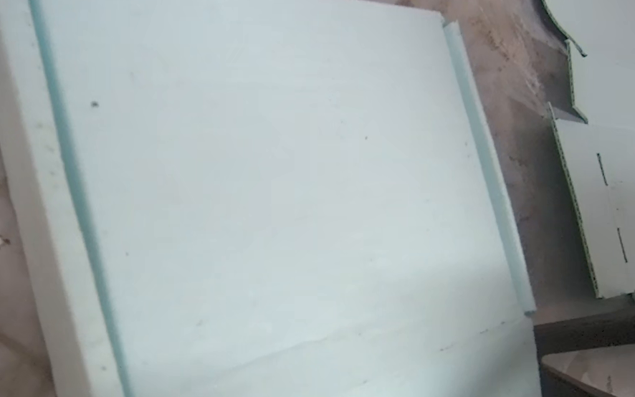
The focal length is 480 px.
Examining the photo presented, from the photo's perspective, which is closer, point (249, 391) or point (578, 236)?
point (249, 391)

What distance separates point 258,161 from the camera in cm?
12.3

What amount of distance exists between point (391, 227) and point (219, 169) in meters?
0.06

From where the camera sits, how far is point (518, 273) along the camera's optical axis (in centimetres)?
18.4

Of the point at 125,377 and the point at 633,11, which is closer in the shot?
the point at 125,377

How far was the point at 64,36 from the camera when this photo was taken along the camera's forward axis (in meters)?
0.10

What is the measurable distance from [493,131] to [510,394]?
0.507 ft

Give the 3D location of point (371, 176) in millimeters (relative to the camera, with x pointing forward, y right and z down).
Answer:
(150, 14, -4)

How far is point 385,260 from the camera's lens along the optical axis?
0.14m

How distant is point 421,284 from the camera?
151 millimetres

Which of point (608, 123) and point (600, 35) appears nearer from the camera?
point (608, 123)

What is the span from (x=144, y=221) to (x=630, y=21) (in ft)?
1.51

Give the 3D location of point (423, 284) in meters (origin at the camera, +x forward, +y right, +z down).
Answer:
(0.151, 0.029, 0.025)

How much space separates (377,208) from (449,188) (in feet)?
0.12

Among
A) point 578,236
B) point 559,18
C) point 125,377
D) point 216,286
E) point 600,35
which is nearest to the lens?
point 125,377

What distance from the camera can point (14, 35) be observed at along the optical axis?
91 mm

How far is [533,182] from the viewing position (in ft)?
1.00

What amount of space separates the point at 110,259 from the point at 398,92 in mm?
110

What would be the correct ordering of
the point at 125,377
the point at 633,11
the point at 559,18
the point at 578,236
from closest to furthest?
1. the point at 125,377
2. the point at 578,236
3. the point at 559,18
4. the point at 633,11

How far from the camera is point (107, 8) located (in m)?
0.11

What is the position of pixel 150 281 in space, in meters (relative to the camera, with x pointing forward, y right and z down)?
(0.093, -0.034, 0.015)

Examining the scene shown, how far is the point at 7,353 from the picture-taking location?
4.02 inches

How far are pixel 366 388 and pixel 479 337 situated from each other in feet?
0.17
